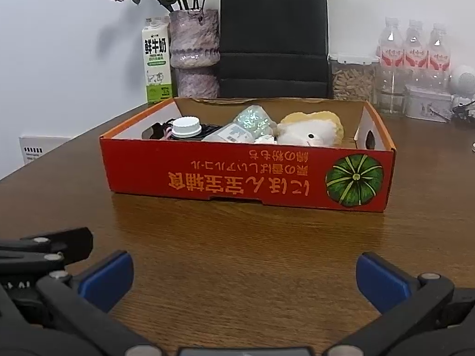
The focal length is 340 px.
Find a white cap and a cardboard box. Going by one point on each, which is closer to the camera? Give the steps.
White cap: at (185, 125), depth ≈ 47.0 cm
Cardboard box: at (349, 175), depth ≈ 34.3 cm
Comparison: 34.3 < 47.0
Answer: cardboard box
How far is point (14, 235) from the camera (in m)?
0.328
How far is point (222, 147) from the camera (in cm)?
35.5
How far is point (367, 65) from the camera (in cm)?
72.8
